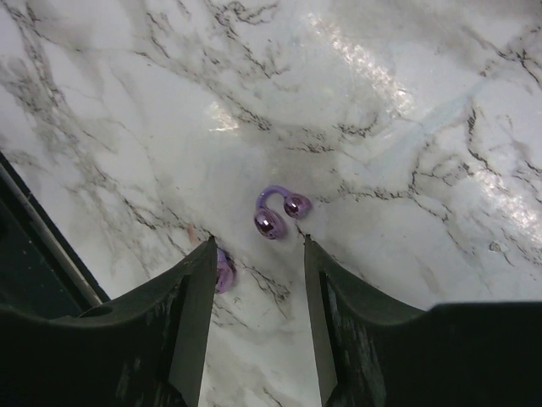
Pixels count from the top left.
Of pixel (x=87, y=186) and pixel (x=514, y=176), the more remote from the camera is pixel (x=87, y=186).
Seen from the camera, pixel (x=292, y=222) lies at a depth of 18.2 cm.
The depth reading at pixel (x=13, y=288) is 27.5 cm.
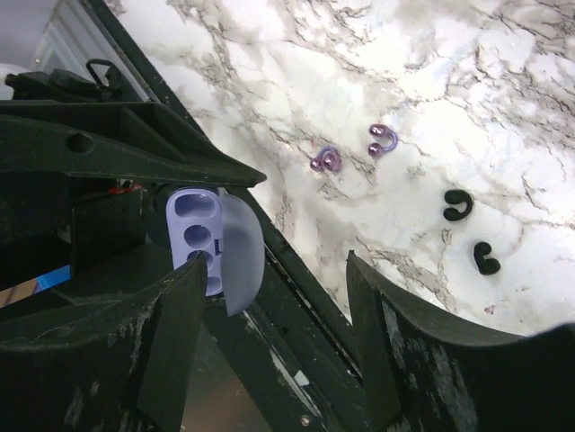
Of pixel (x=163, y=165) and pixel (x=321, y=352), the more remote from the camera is pixel (x=321, y=352).
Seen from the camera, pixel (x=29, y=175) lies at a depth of 15.2 cm.
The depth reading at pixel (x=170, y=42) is 45.5 cm.
